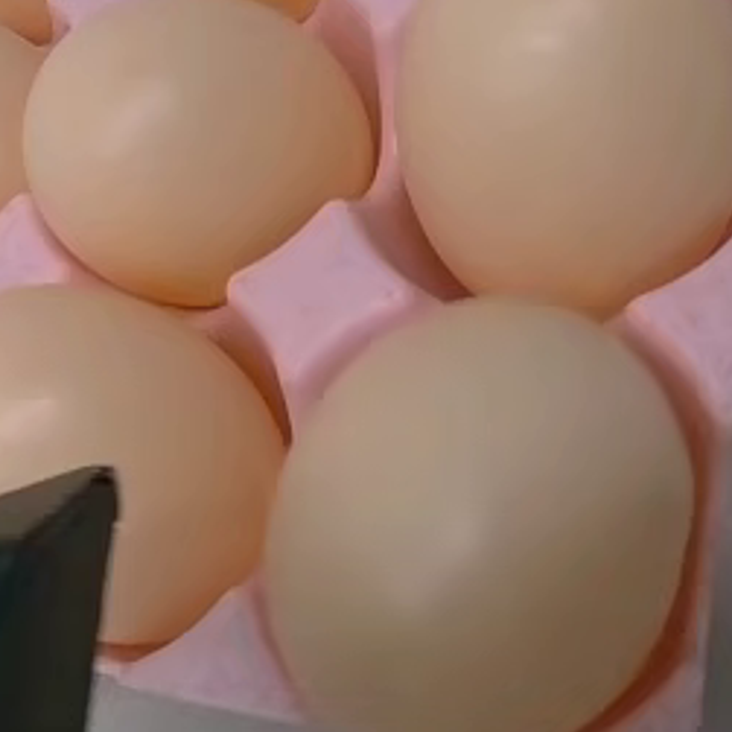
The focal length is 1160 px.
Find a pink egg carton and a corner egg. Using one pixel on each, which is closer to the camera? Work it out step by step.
Pink egg carton: at (331, 290), depth ~ 12.5 cm
Corner egg: at (485, 529), depth ~ 9.3 cm
Comparison: 9.3 < 12.5
Closer to the camera: corner egg
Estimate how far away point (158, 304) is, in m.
0.137
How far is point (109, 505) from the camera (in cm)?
10.6
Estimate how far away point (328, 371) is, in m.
0.124
